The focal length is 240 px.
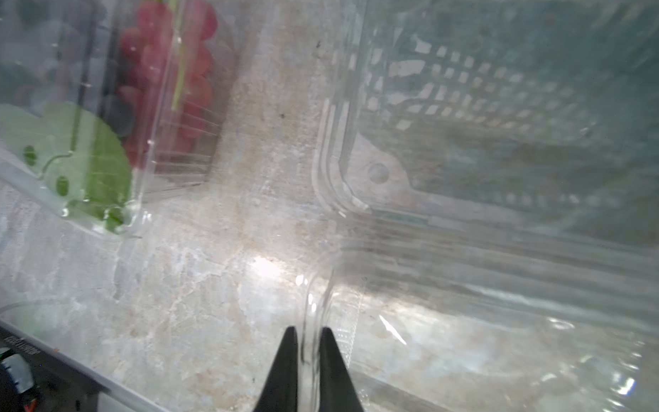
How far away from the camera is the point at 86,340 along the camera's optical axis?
203 mm

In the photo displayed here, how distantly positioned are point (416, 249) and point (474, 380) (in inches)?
2.88

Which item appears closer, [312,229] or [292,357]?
[292,357]

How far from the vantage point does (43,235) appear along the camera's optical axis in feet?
0.674

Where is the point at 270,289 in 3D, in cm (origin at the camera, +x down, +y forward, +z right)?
(5.3, 16.0, -4.0)

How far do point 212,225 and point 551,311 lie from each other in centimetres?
20.3

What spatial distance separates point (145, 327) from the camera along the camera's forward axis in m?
0.187

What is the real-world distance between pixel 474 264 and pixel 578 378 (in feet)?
0.229

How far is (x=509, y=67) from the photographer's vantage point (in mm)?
124

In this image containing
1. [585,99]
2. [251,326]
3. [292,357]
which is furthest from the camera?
[251,326]

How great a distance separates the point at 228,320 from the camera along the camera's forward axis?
0.555 feet

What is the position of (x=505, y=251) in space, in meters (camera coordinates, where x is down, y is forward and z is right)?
(0.022, 0.129, 0.091)

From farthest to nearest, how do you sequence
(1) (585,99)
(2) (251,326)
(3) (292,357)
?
(2) (251,326) → (1) (585,99) → (3) (292,357)

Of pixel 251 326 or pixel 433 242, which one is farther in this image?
pixel 251 326

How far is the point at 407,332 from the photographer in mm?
142

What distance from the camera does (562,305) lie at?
125 mm

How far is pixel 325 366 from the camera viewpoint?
70mm

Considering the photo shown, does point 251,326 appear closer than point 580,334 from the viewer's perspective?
No

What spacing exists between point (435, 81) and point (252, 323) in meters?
0.181

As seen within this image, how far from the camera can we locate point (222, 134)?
0.159 m

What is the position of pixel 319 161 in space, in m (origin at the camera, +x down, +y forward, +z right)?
(-0.026, 0.146, -0.007)

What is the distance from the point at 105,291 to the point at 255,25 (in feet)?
0.754

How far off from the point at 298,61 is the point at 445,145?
98mm
